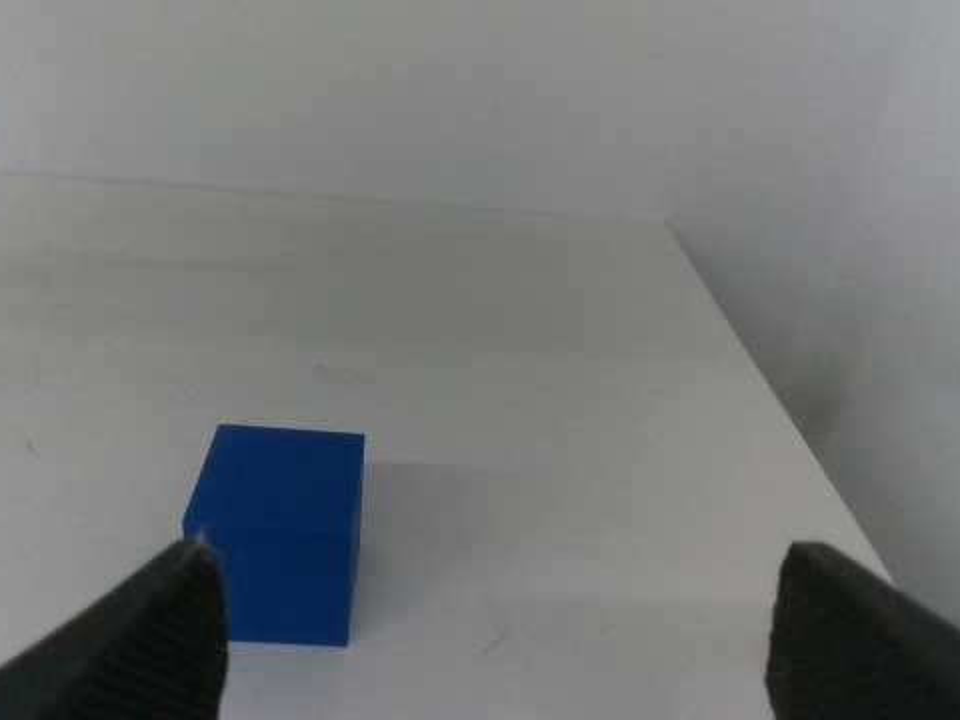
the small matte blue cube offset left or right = 61 mm to the left.
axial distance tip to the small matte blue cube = 144 mm.
